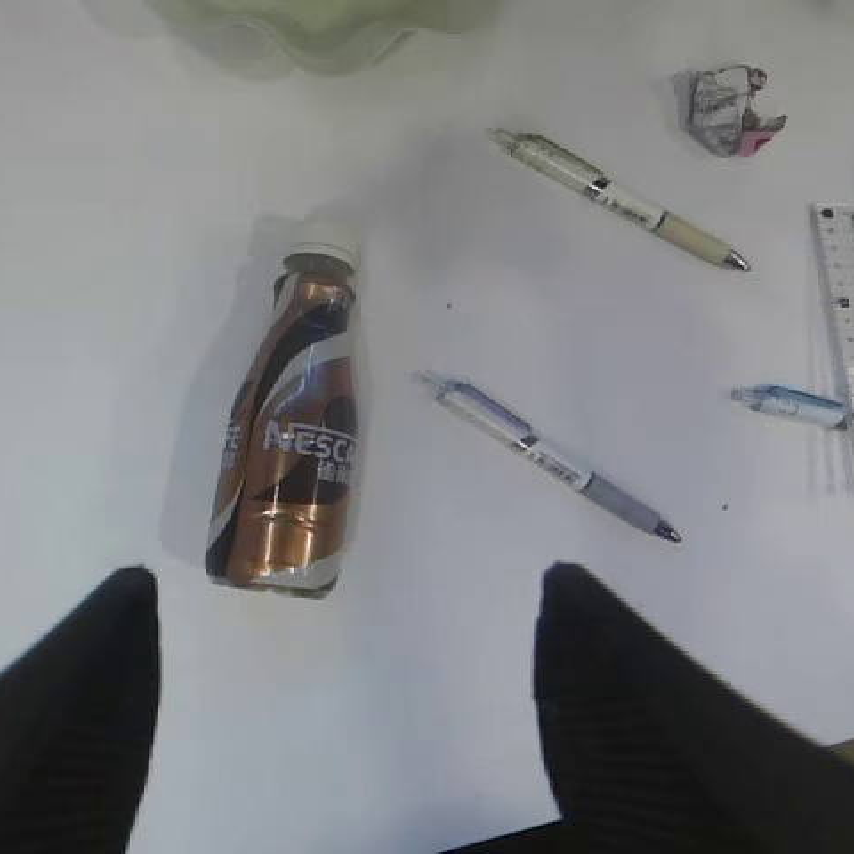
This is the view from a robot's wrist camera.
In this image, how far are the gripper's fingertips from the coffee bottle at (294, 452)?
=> 23.6 centimetres
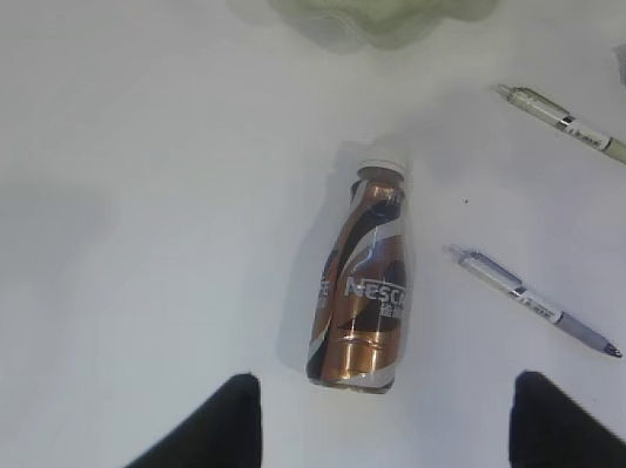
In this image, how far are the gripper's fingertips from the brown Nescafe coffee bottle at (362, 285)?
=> 23.8 centimetres
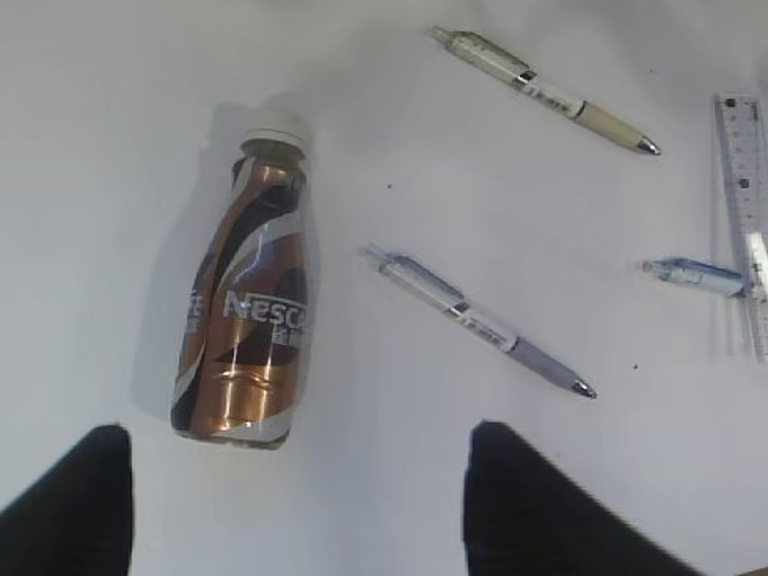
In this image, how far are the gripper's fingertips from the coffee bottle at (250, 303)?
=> 23.2 centimetres
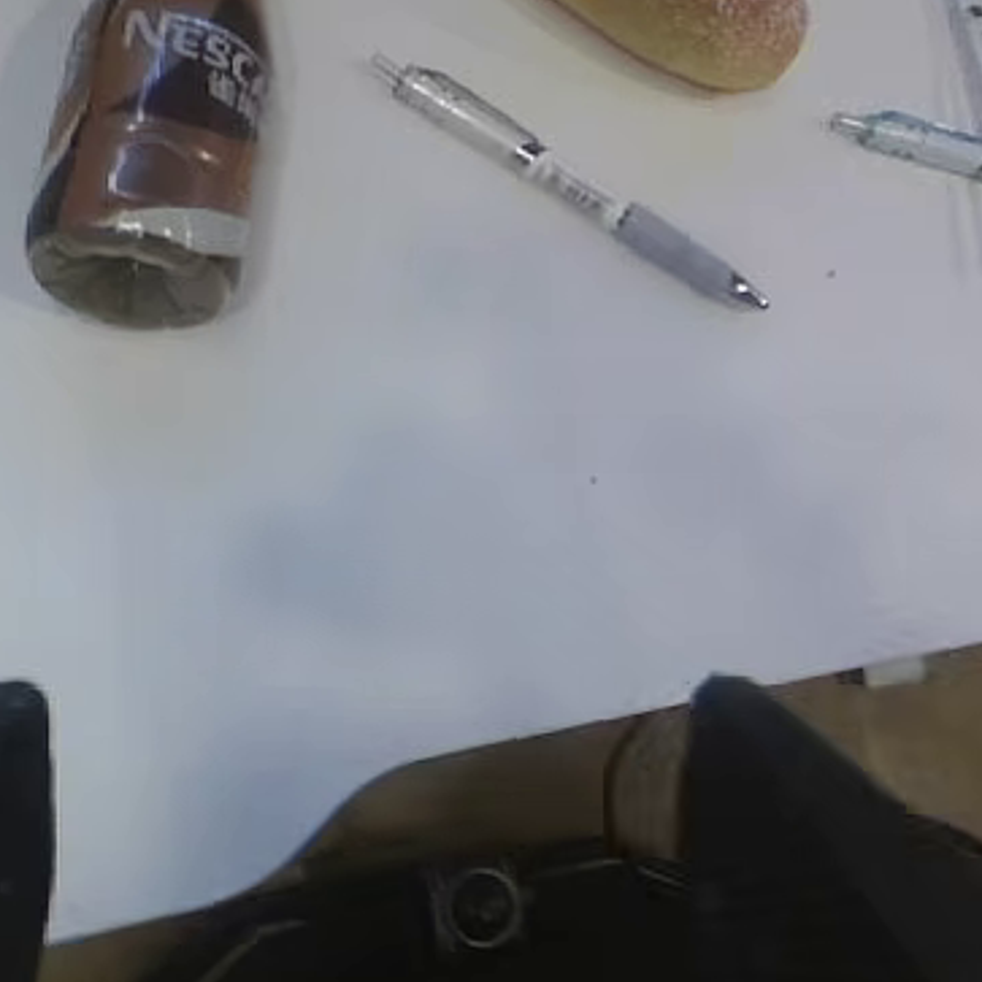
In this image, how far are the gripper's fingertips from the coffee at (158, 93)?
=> 25.8 centimetres
